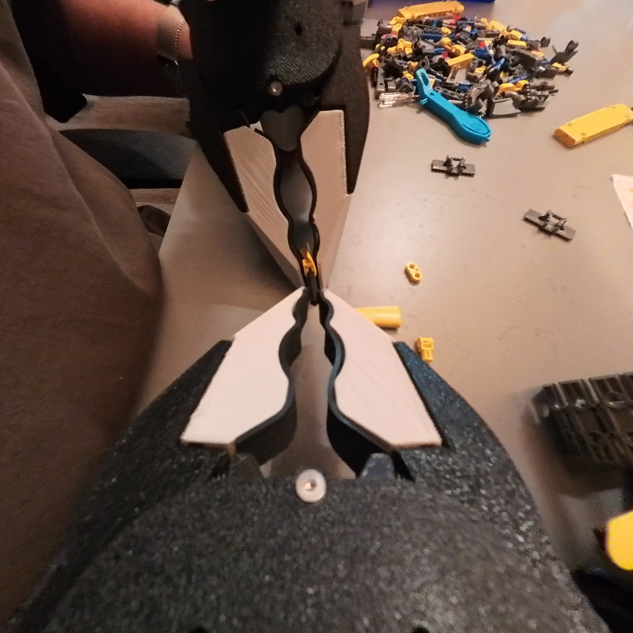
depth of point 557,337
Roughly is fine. Measured from the camera, point 557,337 is 7 inches away.
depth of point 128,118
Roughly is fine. Measured from the camera, point 128,118 is 51 inches away.
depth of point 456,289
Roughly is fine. Measured from the camera, point 456,289 is 8 inches away.
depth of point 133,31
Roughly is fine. Measured from the camera, point 133,31 is 9 inches away.
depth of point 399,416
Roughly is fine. Measured from the camera, point 399,416 is 3 inches away.
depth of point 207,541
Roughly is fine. Measured from the camera, point 207,541 is 2 inches away.
